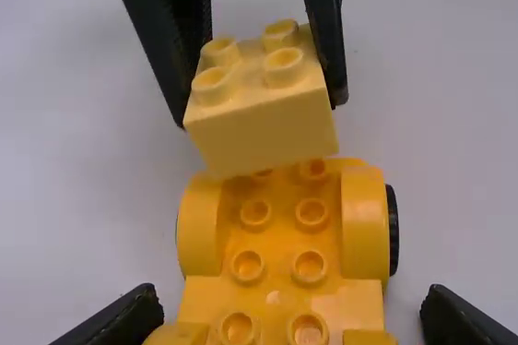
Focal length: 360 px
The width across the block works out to 3.2 centimeters.
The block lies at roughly 8.2 centimeters from the camera.
